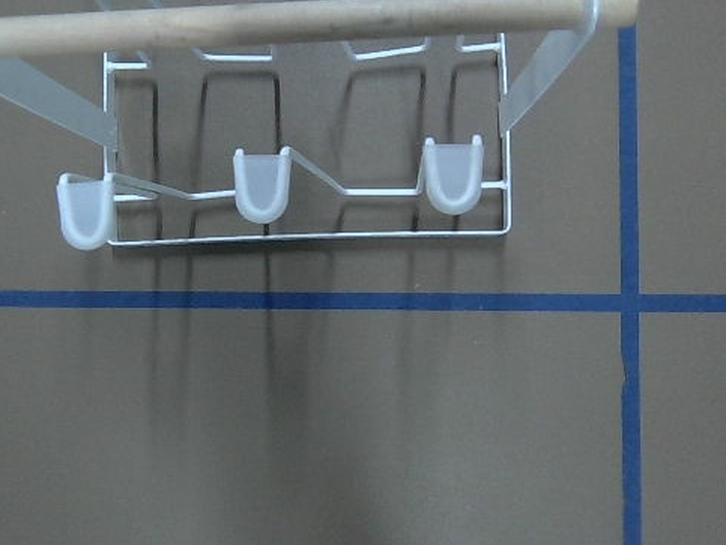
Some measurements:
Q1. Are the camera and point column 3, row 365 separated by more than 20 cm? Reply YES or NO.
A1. YES

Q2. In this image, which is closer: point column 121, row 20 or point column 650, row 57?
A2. Looks like point column 121, row 20.

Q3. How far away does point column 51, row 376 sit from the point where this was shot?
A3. Somewhere near 40.0 cm.

